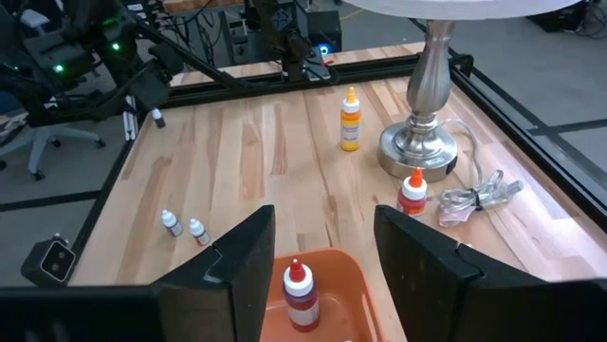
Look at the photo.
- Next: the spot at column 99, row 140 or the spot at column 542, row 239, which is closer to the camera?
- the spot at column 542, row 239
- is the spot at column 370, row 207 closer than 0.2 m to the camera
- no
- Estimate how far from the lens the spot at column 358, row 281 is. No need to be exact.
- 0.32 m
- In this picture, how far from the camera is the spot at column 565, row 142? No need to be exact.
- 1.73 m
- How far away does the spot at column 66, row 141 sit from the point where this was shot? No need to be exact.
- 2.18 m
- What depth does the camera see the spot at column 226, row 158 at? No need to be exact.
- 0.58 m
- Q: distance between the spot at column 565, row 142 and the spot at column 99, row 140? No need to be exact.
- 2.89 m
